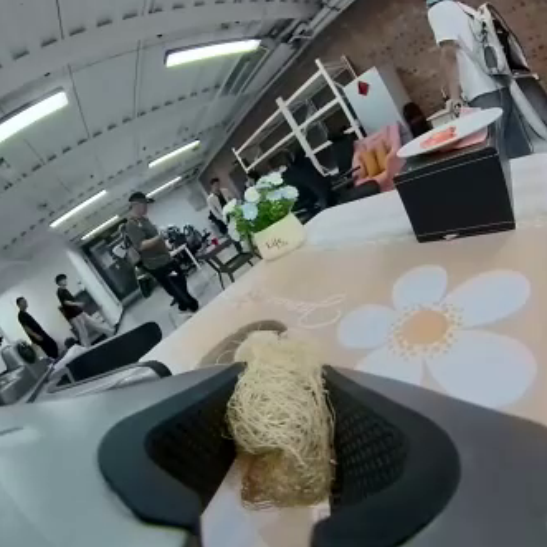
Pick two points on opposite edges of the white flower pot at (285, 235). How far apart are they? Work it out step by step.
Real size ~ 11.9 cm
Opposite edges: (258, 251), (301, 226)
Size in the image = sqrt((301 - 258)**2 + (251 - 226)**2) = 50 px
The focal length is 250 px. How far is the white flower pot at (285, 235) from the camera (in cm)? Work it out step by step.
Distance from the camera = focal length * real size / size in the image = 250 * 11.9 / 50 = 59.5 cm
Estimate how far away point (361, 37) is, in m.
2.567
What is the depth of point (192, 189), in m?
4.647
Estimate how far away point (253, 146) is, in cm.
461.0
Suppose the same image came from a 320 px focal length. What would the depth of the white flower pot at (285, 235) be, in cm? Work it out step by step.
Distance from the camera = focal length * real size / size in the image = 320 * 11.9 / 50 = 76.2 cm
